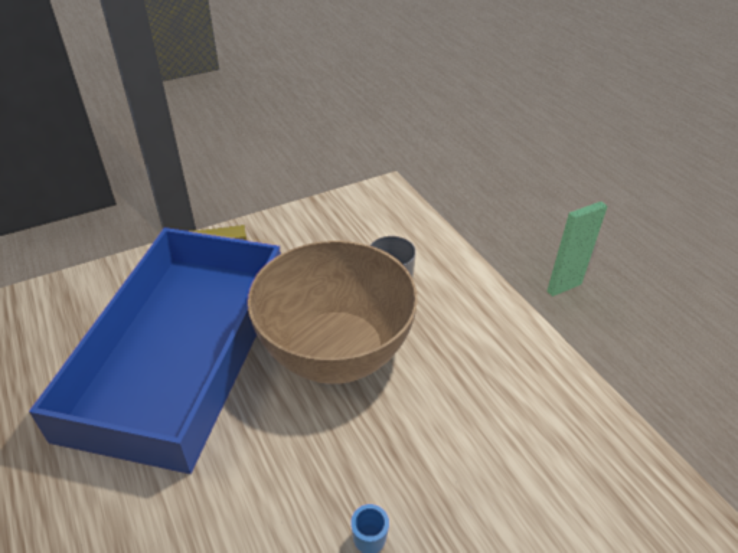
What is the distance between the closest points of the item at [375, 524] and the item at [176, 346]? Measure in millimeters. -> 199 mm.
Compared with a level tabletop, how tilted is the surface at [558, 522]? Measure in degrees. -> 0°.
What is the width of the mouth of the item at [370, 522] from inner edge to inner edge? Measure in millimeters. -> 31 mm.
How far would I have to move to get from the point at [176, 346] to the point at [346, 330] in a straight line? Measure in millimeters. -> 234 mm.
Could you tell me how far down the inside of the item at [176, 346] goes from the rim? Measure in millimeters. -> 60 mm.
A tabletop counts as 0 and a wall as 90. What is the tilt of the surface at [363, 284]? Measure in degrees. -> 64°.
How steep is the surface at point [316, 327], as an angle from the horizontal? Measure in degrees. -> 0°.
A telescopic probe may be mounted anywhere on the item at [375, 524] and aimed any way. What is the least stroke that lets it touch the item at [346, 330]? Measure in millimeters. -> 153 mm.
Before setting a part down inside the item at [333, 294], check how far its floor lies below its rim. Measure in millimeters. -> 98 mm.
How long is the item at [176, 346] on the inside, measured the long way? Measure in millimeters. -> 328 mm.
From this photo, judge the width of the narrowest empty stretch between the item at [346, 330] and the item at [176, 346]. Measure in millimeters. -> 10 mm.
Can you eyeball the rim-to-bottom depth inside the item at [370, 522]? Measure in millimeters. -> 34 mm.
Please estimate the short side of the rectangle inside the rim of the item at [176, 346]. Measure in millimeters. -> 172 mm.
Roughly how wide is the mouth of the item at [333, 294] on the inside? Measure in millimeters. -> 208 mm.
